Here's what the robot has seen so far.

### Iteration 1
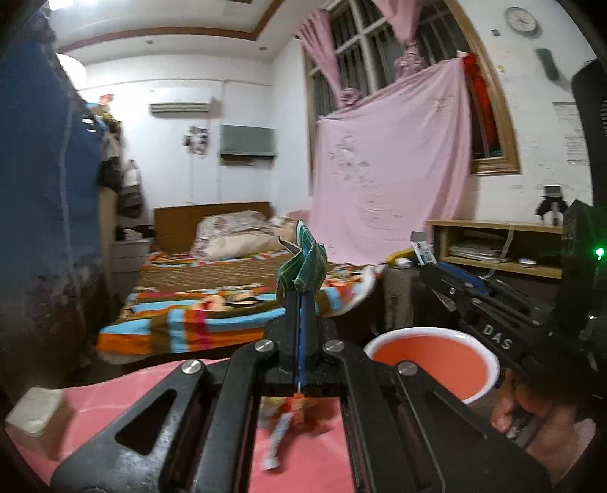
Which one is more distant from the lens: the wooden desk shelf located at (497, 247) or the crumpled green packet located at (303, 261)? wooden desk shelf
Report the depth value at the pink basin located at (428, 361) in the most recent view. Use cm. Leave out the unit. 43.9
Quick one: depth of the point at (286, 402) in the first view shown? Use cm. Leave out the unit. 20.9

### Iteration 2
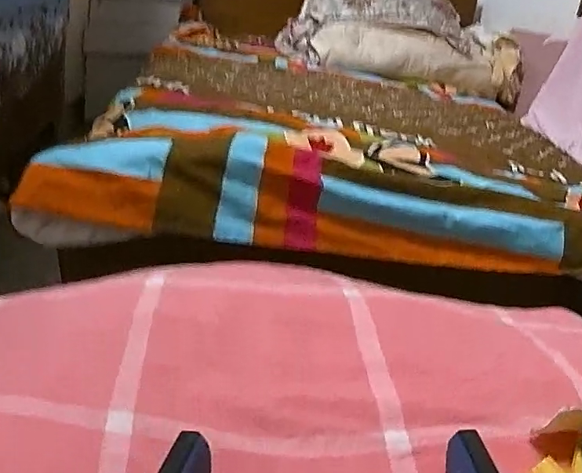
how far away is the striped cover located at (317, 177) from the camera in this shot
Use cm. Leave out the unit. 61.0
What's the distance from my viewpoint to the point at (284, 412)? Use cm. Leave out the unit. 17.9
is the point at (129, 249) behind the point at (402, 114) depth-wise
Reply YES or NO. NO
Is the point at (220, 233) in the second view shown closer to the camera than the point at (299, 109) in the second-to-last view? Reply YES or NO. YES
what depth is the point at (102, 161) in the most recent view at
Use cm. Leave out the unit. 55.0
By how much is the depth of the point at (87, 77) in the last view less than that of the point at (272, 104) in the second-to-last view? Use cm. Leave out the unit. 84.3
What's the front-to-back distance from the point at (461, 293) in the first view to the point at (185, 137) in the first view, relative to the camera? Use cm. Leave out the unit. 220.7
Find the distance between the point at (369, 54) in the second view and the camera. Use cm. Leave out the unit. 185.0
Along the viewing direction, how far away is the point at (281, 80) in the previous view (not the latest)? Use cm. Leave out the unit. 252.2
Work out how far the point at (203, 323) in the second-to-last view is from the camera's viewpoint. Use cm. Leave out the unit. 65.6
